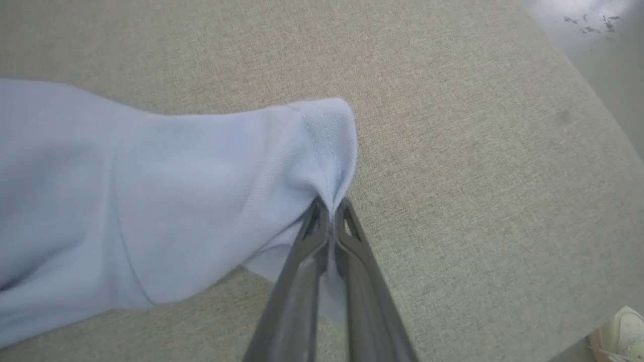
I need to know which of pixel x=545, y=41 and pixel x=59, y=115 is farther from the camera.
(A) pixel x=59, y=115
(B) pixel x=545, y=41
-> (B)
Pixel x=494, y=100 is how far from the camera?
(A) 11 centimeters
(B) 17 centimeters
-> (B)
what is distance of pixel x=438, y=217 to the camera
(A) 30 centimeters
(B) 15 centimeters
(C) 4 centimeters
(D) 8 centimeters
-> (B)
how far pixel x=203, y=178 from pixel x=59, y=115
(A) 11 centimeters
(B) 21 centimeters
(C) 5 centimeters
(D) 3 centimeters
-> (A)
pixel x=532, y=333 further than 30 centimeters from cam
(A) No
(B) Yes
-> (A)
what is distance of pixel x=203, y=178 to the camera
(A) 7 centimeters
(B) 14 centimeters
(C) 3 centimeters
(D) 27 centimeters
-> (B)
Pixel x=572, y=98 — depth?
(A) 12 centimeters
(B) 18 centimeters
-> (B)
